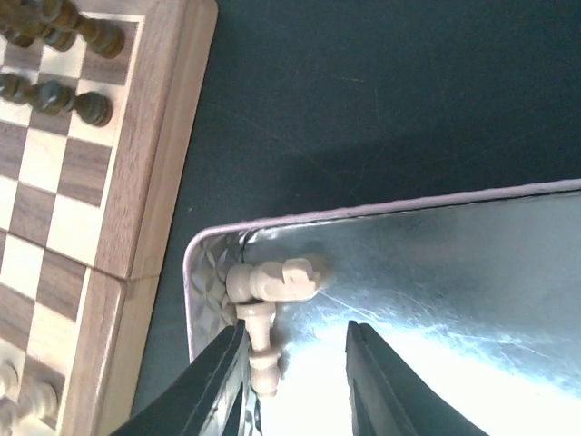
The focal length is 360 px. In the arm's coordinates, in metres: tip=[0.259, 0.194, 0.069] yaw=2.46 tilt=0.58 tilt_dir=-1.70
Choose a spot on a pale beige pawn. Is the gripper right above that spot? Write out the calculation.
Pale beige pawn: at (291, 281)
Spot straight below the gripper: (341, 301)
Gap right in the image ≈ -0.017 m
Gap up in the image ≈ 0.011 m
Image right, in the arm's axes = (cos(yaw), sin(yaw)) = (cos(2.46), sin(2.46)) = (-0.777, 0.630)
Image up, in the arm's axes = (-sin(yaw), cos(yaw)) = (-0.630, -0.777)
Move = gap right · image right + gap up · image up = -0.017 · (-0.777, 0.630) + 0.011 · (-0.630, -0.777) = (0.006, -0.019) m
Target = tip + move = (0.259, 0.194) + (0.006, -0.019) = (0.265, 0.175) m
Distance to move = √(0.006² + (-0.019)²) = 0.01992 m
Lined up (within 0.02 m)? 0.01992 < 0.02, so yes
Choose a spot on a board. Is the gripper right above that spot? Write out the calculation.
Board: at (89, 193)
Spot straight below the gripper: (341, 301)
Gap right in the image ≈ -0.119 m
Gap up in the image ≈ 0.049 m
Image right, in the arm's axes = (cos(yaw), sin(yaw)) = (cos(2.46), sin(2.46)) = (-0.777, 0.630)
Image up, in the arm's axes = (-sin(yaw), cos(yaw)) = (-0.630, -0.777)
Move = gap right · image right + gap up · image up = -0.119 · (-0.777, 0.630) + 0.049 · (-0.630, -0.777) = (0.062, -0.113) m
Target = tip + move = (0.259, 0.194) + (0.062, -0.113) = (0.321, 0.081) m
Distance to move = √(0.062² + (-0.113)²) = 0.129 m
Lined up (within 0.02 m)? 0.129 ≥ 0.02, so no
